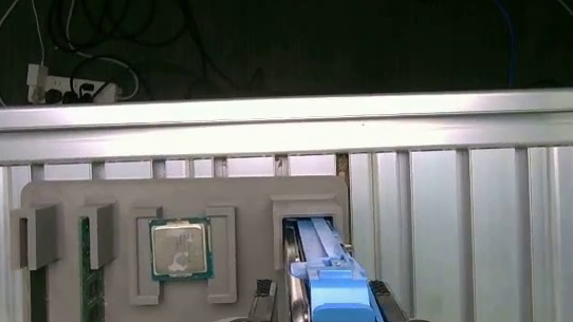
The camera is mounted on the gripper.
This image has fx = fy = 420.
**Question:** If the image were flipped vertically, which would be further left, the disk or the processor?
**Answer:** The processor

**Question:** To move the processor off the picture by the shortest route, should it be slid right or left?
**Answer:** Left

